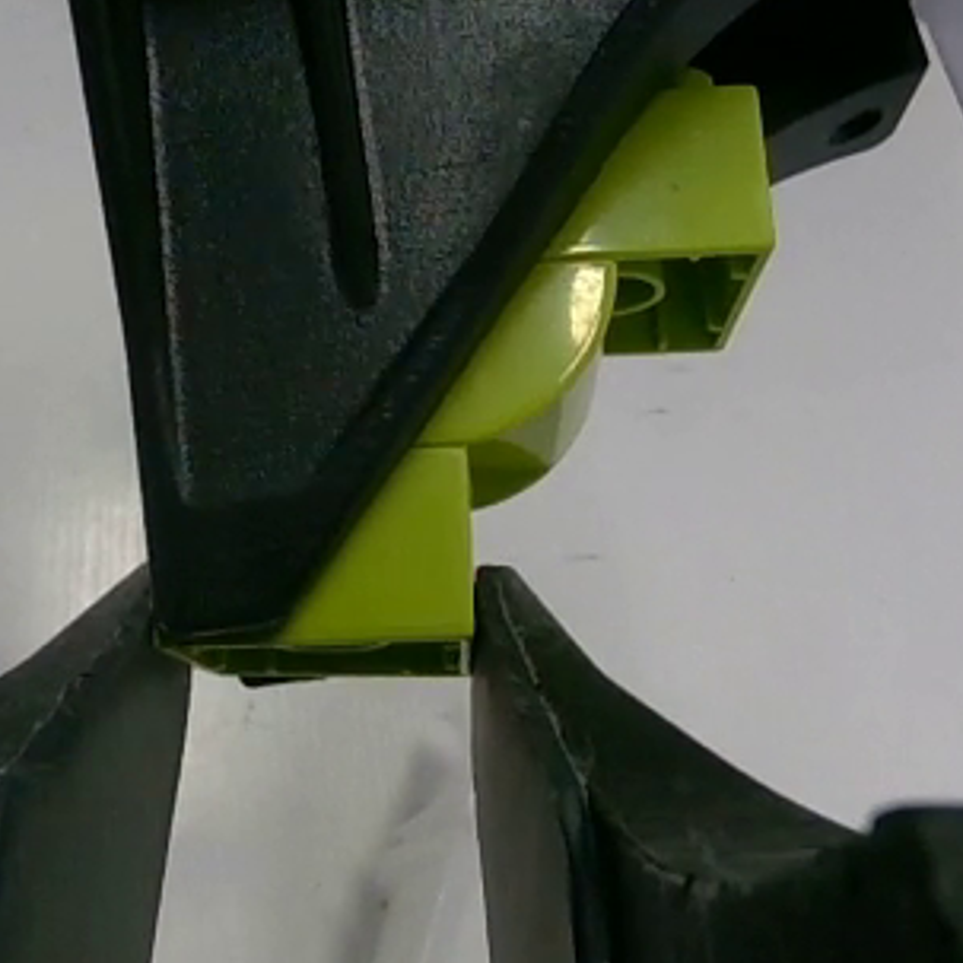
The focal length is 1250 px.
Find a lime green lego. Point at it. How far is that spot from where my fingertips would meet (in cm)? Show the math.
Where the fingertips would meet: pixel (326, 590), depth: about 14.9 cm
Lime green lego: pixel (653, 268), depth: about 13.2 cm
Ahead = object depth - fingertip depth = 13.2 - 14.9 = -1.7 cm
Right of the fingertips: about 3.5 cm
Down from the fingertips: about -3.6 cm
Straight-line distance = sqrt(ahead^2 + right^2 + down^2) = sqrt((-1.7)^2 + 3.5^2 + (-3.6)^2) = 5.3 cm
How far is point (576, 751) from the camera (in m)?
0.087
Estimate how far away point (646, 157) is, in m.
0.127
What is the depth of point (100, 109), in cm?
12.5
